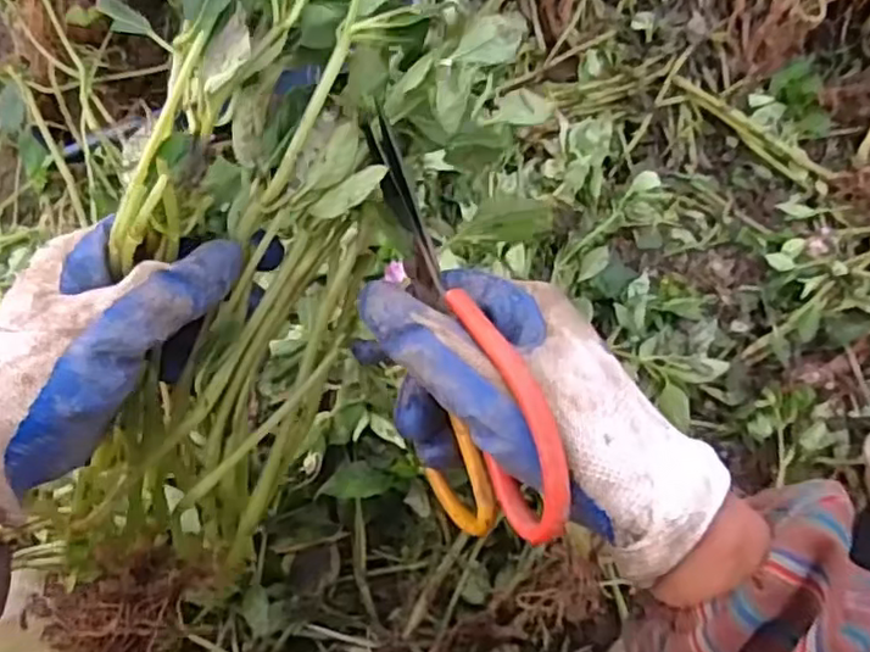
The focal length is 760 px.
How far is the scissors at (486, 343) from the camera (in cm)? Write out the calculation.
Edges: (379, 108), (554, 538)
True size parallel to the image plane ≈ 18.5 cm
Apparent size = sqrt((554 - 379)^2 + (538 - 108)^2) = 464 px
Depth = focal length * true size / apparent size = 760 * 18.5 / 464 = 30.3 cm
